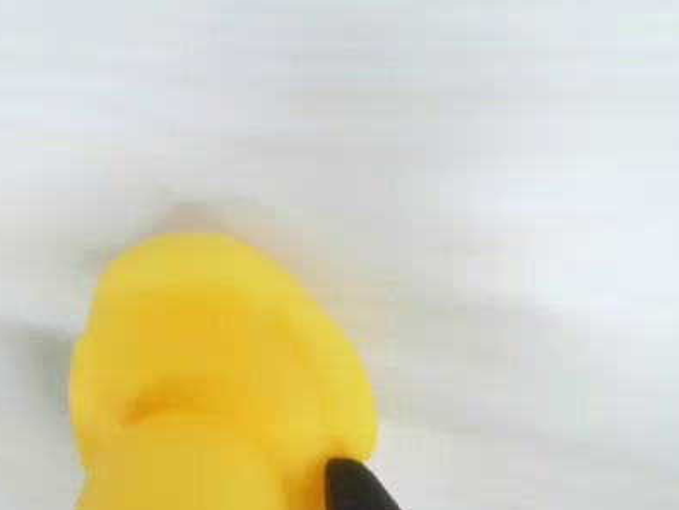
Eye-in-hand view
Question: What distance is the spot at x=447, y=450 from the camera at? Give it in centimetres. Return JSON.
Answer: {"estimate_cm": 14}

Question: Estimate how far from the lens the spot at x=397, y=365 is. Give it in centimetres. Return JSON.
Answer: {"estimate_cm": 14}

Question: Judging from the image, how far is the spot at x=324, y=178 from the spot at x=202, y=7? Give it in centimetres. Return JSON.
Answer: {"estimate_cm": 6}

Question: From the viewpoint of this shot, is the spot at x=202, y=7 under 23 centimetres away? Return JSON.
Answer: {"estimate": true}

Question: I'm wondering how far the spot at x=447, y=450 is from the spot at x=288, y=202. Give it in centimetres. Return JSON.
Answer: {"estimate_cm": 7}

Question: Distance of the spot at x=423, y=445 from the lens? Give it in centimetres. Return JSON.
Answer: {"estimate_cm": 14}

